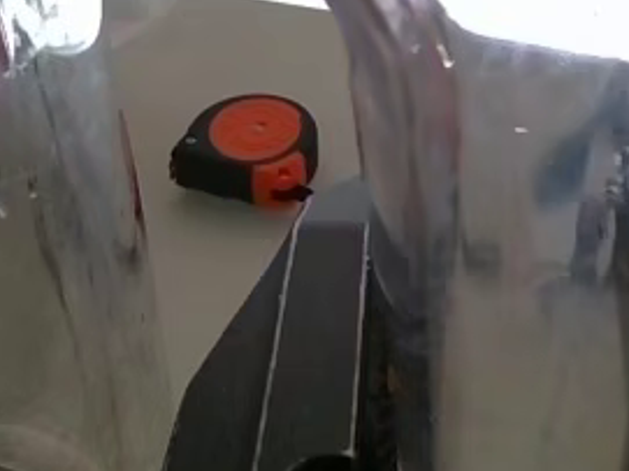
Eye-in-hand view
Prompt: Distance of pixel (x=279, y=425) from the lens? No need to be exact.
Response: 6 cm

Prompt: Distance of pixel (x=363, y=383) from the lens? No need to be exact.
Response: 7 cm

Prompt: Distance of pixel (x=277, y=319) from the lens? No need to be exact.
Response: 7 cm

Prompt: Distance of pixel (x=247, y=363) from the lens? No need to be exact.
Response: 7 cm

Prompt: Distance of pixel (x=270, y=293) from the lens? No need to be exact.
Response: 7 cm

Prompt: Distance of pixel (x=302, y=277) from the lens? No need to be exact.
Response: 7 cm

